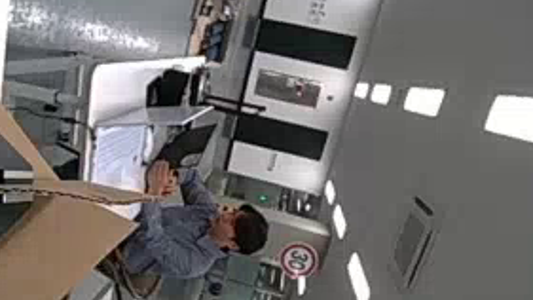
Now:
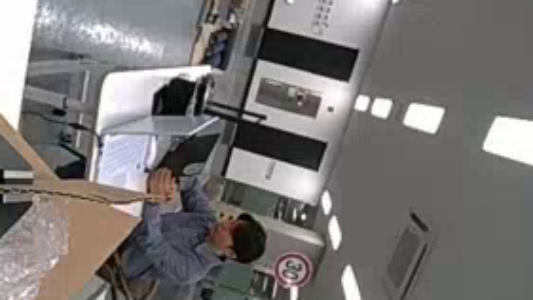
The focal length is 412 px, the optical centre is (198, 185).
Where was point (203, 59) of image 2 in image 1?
[199, 52]
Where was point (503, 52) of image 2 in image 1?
[502, 30]
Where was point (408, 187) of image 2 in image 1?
[411, 171]
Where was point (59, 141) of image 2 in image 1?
[57, 140]
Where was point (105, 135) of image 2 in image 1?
[98, 128]
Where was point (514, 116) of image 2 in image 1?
[517, 94]
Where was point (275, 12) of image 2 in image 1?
[271, 2]
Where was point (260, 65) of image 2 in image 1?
[258, 56]
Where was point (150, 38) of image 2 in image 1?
[145, 34]
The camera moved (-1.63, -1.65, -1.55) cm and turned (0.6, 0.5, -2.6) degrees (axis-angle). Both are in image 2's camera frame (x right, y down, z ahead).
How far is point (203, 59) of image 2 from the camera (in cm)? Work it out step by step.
In image 1: (199, 52)
Lens distortion: small
Corrected for the turn = (199, 52) rotated by (-0.6, -0.5, 2.6) degrees = (201, 57)
Shift in x = 201 - 203 = -2 px, too small to triangulate
Depth ~ 479.1 cm
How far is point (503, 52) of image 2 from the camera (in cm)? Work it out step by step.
In image 1: (502, 30)
Lens distortion: small
Corrected for the turn = (502, 30) rotated by (-0.6, -0.5, 2.6) degrees = (502, 50)
Shift in y = 50 - 52 = -2 px, too small to triangulate
Depth ~ 343.0 cm
